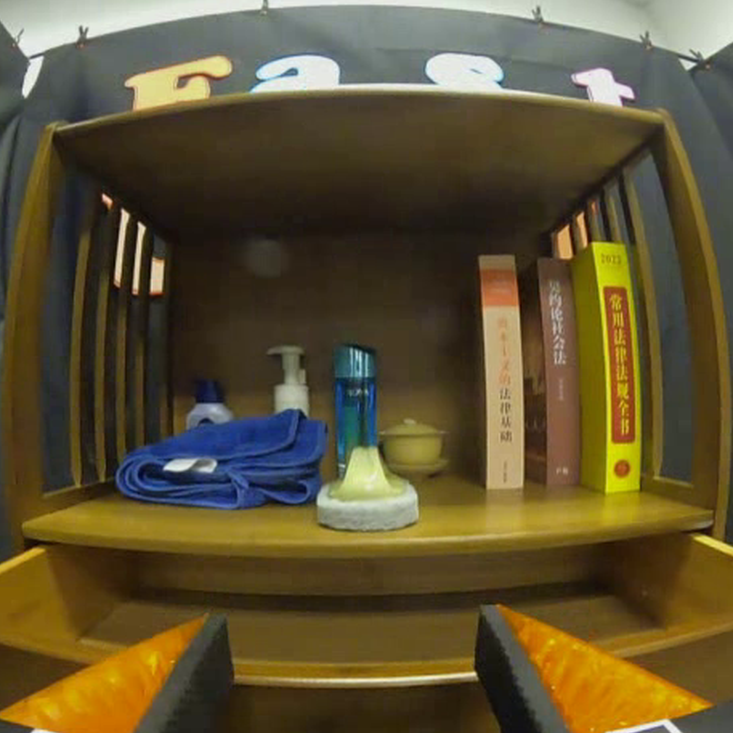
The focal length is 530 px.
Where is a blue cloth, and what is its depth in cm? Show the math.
Pixel: (263, 453)
Edges: (118, 472), (322, 454)
Size in pixels = √((322 - 118)² + (472 - 454)²) = 205 px
Actual size ≈ 19.8 cm
Depth = focal length × actual size / size in pixels = 530 × 19.8 / 205 = 51.2 cm
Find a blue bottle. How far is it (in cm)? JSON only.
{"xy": [350, 360], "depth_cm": 64.2}
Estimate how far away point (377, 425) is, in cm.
70.7
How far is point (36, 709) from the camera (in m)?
0.08
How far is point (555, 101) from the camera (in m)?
0.35
